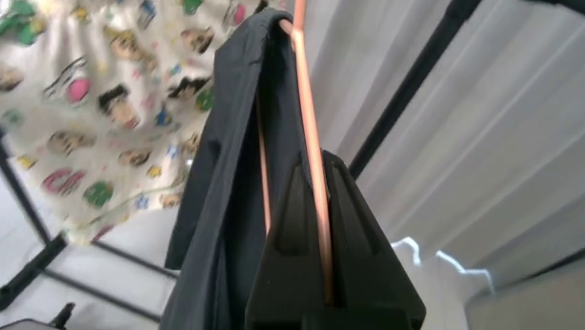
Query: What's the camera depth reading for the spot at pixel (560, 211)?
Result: approximately 114.1cm
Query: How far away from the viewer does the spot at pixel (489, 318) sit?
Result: approximately 126.4cm
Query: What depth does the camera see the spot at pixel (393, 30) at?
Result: approximately 89.3cm
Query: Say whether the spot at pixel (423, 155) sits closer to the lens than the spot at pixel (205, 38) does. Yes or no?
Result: no
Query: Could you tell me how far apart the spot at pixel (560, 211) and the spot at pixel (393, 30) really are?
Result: approximately 94.3cm
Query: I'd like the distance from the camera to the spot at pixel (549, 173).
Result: approximately 103.9cm
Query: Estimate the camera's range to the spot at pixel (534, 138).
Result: approximately 96.6cm
